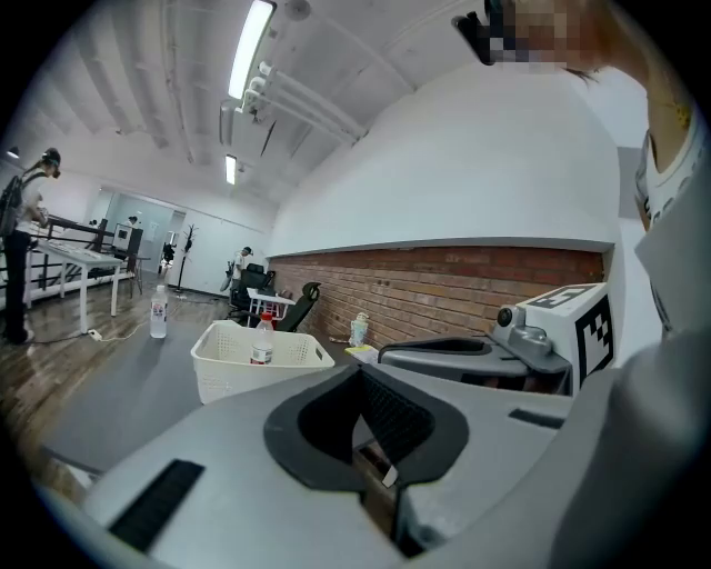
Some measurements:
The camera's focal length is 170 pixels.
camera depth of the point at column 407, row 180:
0.949 meters
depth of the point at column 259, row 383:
0.336 meters
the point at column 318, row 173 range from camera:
2.419 meters
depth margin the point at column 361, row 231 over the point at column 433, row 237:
0.445 meters
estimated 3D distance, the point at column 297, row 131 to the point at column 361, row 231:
2.289 meters
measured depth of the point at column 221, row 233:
3.759 meters
